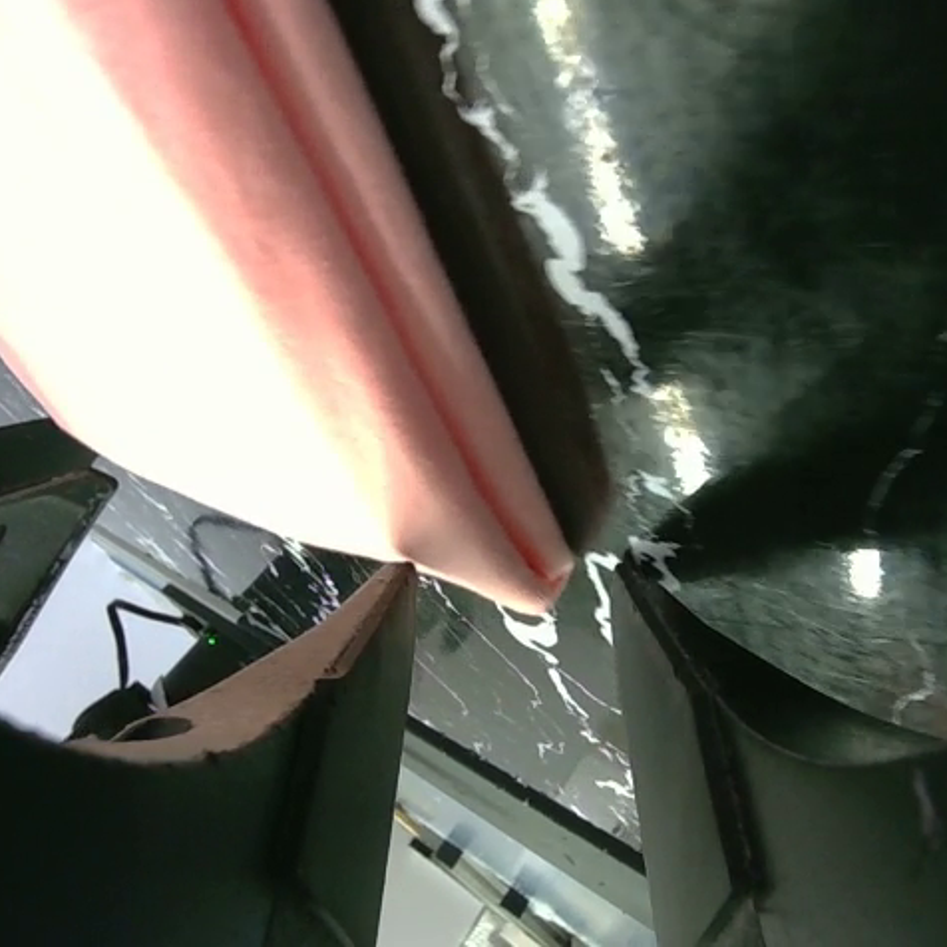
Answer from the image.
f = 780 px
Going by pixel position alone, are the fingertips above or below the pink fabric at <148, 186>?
below
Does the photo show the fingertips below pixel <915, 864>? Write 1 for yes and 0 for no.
0
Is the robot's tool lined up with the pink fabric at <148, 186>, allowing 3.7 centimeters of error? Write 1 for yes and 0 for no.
0
